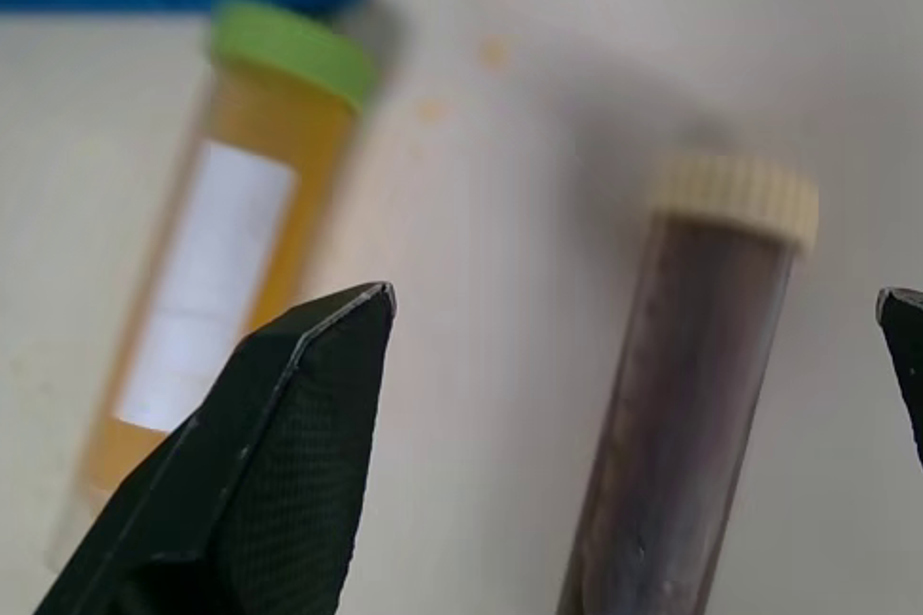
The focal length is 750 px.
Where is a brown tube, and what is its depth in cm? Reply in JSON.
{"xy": [680, 420], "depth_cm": 14.2}
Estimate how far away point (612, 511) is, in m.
0.143
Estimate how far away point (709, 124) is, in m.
0.171
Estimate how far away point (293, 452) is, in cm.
6.8
